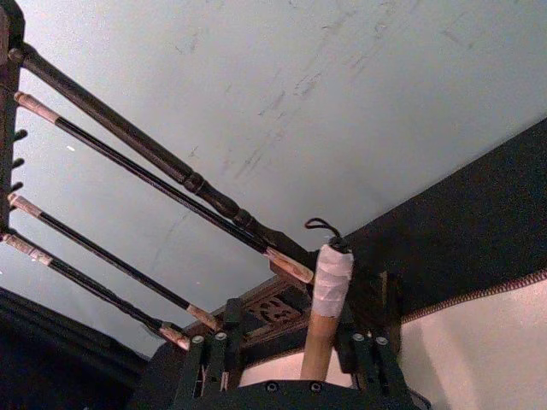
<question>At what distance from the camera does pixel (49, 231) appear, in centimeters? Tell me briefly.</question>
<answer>Pixel (49, 231) sits 65.3 centimeters from the camera.</answer>
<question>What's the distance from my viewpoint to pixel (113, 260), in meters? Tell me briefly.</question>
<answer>Seen from the camera, pixel (113, 260) lies at a depth of 0.304 meters.</answer>
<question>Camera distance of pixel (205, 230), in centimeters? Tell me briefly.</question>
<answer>The z-distance from the camera to pixel (205, 230) is 52.5 centimeters.</answer>
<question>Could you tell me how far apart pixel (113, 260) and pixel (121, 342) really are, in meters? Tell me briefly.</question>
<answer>The distance separating pixel (113, 260) and pixel (121, 342) is roughly 0.848 meters.</answer>
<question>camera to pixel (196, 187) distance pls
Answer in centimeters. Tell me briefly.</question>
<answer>The distance between the lens and pixel (196, 187) is 22.1 centimeters.</answer>
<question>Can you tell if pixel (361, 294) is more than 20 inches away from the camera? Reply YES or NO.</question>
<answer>NO.</answer>
